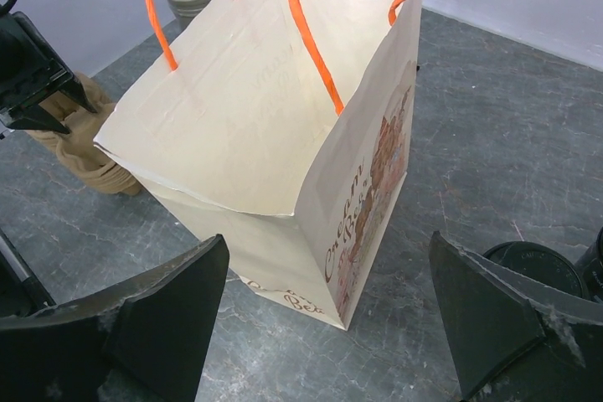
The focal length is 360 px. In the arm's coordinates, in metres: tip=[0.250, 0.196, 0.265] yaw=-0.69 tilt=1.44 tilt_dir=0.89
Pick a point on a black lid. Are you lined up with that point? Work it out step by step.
Black lid: pixel (527, 257)
Where the gripper would land if it went straight down: (357, 349)
Error right in the picture ≈ 0.145 m
Error up in the picture ≈ 0.050 m
Picture right, in the arm's axes = (cos(yaw), sin(yaw)) = (cos(-0.69), sin(-0.69)) = (0.771, -0.637)
Picture up, in the arm's axes = (-sin(yaw), cos(yaw)) = (0.637, 0.771)
Move = error right × picture right + error up × picture up = 0.145 × (0.771, -0.637) + 0.050 × (0.637, 0.771) = (0.144, -0.054) m
New position = tip + move = (0.250, 0.196) + (0.144, -0.054) = (0.394, 0.142) m
Length of the move = √(0.144² + (-0.054)²) = 0.154 m
Lined up (within 0.02 m)? 0.154 ≥ 0.02, so no
